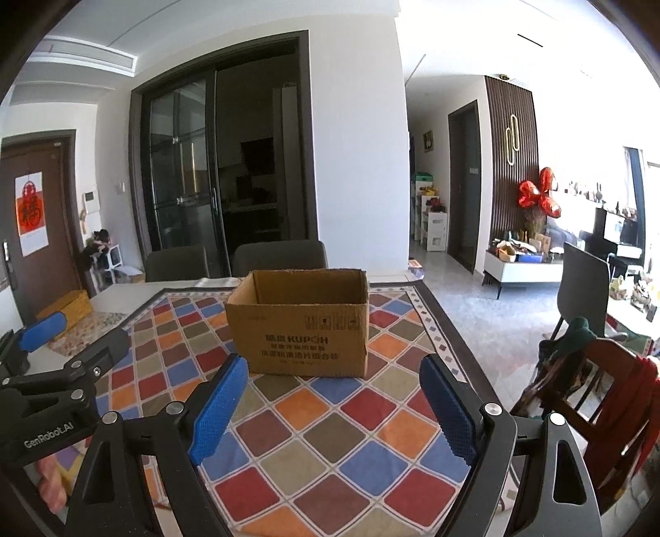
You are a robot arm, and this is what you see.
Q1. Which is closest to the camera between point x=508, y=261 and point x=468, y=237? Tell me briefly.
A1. Point x=508, y=261, it seems.

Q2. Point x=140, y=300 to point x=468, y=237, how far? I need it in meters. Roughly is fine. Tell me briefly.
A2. I'd say 3.5 meters.

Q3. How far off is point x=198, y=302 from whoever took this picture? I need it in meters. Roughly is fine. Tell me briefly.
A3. Maybe 0.7 meters.

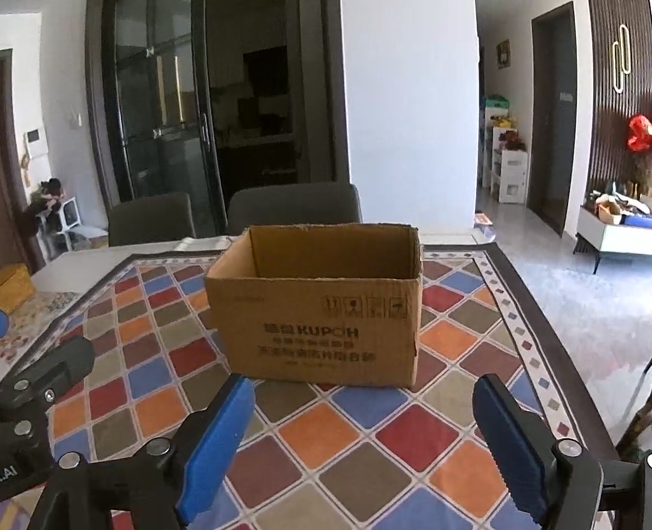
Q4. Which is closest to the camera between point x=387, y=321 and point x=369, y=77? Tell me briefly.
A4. Point x=387, y=321, it seems.

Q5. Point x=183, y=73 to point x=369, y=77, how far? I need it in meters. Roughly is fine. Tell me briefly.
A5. I'd say 1.0 meters.

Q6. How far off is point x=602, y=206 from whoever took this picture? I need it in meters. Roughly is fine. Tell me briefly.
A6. Maybe 1.7 meters.

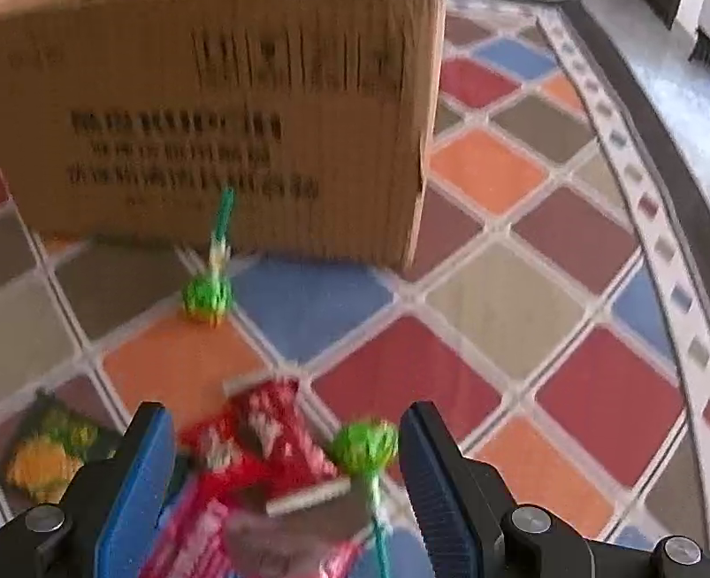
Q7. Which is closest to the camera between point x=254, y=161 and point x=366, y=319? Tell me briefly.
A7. Point x=254, y=161, it seems.

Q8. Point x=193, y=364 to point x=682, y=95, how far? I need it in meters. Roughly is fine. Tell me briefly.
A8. I'd say 2.3 meters.

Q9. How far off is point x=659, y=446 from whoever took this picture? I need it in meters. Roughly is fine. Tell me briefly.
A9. Maybe 0.2 meters.

